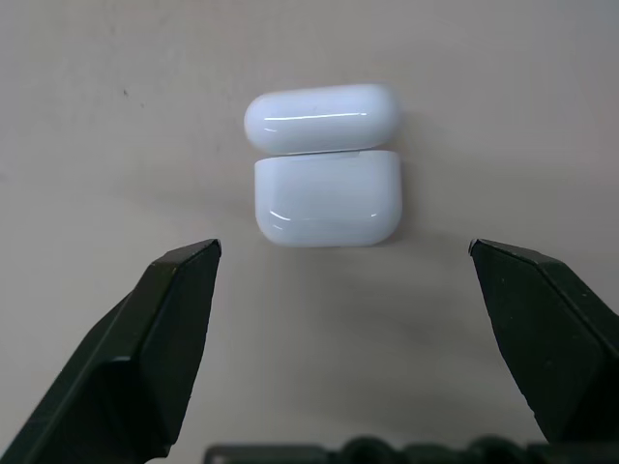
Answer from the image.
Need the farther of the white case at <327, 197> and the point at <584, 330> from the camera.
Answer:
The white case at <327, 197>.
I need to know if the point at <523, 371> is closer than 5 cm to the camera.
Answer:
No.
Looking at this photo, what's the depth of the point at <513, 349>?
Answer:
Around 8 cm.
Camera distance of the point at <184, 385>?
Answer:
Around 7 cm.
Camera-to-point at <191, 46> range?
Answer:
Around 15 cm.
Less than 10 cm from the camera: is that where the point at <169, 325> is?
Answer:
Yes.
I want to know how far the point at <184, 385> is from the white case at <327, 197>.
Answer:
Around 7 cm.
I want to know how far the point at <286, 224> is from the camera.
Answer:
Around 12 cm.
